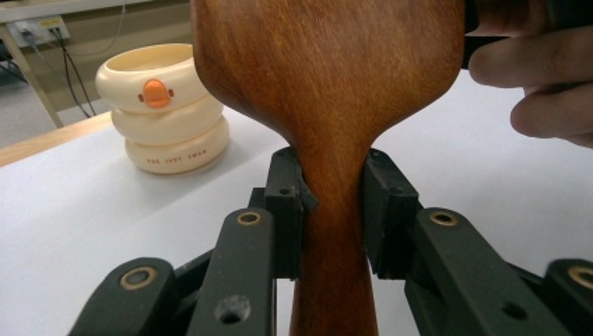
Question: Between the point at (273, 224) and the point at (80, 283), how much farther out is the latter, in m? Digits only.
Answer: 0.14

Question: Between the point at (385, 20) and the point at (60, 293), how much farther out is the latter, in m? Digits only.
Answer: 0.12

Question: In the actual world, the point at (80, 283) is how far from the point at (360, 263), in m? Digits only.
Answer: 0.21

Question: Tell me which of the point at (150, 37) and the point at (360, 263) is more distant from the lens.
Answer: point at (150, 37)

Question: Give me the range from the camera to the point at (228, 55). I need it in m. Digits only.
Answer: 0.08

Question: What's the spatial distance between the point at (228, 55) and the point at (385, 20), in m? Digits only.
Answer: 0.04

